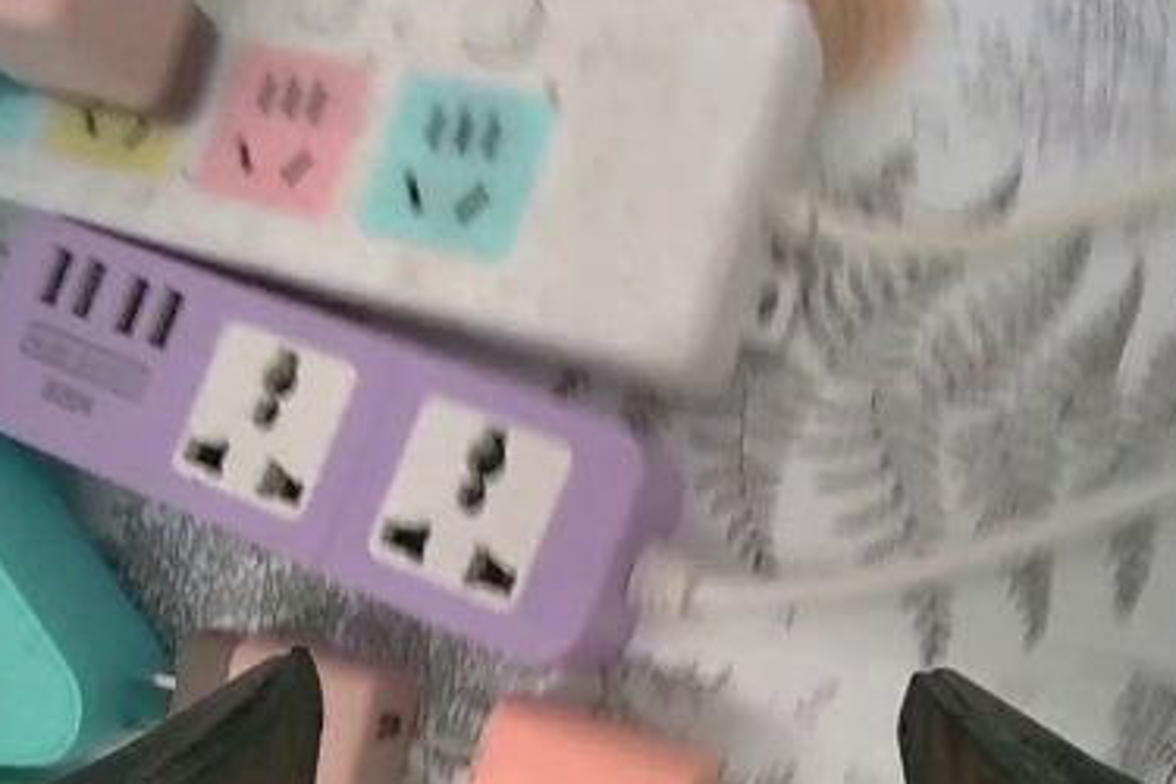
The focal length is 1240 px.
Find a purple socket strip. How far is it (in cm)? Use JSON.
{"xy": [487, 506], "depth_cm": 23.7}
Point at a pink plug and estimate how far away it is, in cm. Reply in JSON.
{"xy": [371, 697], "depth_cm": 24.6}
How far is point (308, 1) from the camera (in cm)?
26.2
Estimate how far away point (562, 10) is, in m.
0.245
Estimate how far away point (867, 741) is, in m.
0.243
